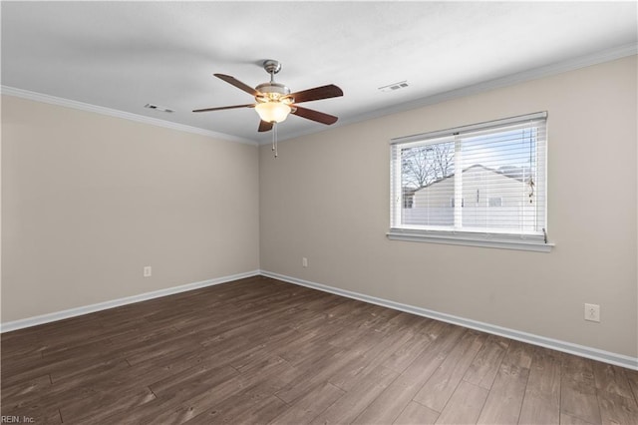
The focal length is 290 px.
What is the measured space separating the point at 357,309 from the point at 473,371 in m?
1.50

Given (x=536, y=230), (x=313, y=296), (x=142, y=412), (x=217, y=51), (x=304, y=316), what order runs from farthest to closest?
1. (x=313, y=296)
2. (x=304, y=316)
3. (x=536, y=230)
4. (x=217, y=51)
5. (x=142, y=412)

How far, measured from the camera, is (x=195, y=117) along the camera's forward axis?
3898 mm

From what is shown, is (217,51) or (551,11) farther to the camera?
(217,51)

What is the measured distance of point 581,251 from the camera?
2.41m

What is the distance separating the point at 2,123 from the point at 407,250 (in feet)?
14.6

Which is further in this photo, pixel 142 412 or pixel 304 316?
pixel 304 316

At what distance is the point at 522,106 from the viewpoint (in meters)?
2.67

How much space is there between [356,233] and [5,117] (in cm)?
399

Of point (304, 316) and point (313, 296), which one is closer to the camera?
point (304, 316)

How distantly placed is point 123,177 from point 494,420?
4373mm

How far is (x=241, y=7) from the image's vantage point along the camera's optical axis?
176cm

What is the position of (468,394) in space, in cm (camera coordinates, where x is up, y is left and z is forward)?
(-121, -99, 194)

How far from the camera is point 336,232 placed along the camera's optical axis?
164 inches

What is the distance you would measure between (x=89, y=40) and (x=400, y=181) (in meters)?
3.14

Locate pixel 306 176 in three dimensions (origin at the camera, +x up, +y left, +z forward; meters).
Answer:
(0.56, 0.19, 4.54)

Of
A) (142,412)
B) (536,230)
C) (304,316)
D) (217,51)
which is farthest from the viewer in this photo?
(304,316)

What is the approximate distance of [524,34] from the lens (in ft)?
6.73

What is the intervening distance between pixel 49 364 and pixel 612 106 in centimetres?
487

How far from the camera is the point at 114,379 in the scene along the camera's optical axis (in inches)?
83.4

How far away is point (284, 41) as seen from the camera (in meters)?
2.12

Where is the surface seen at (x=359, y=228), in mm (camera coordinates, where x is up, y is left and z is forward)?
(-220, -539, 3912)

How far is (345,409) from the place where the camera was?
1.82 meters
